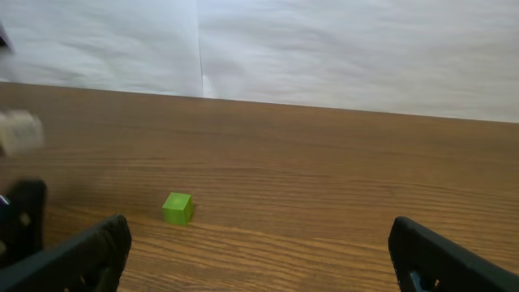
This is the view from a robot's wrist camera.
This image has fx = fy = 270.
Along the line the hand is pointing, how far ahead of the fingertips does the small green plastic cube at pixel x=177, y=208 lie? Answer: Around 16.0 centimeters.
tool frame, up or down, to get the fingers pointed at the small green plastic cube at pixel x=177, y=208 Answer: Down.
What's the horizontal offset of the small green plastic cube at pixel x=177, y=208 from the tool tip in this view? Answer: Left by 9.6 centimeters.
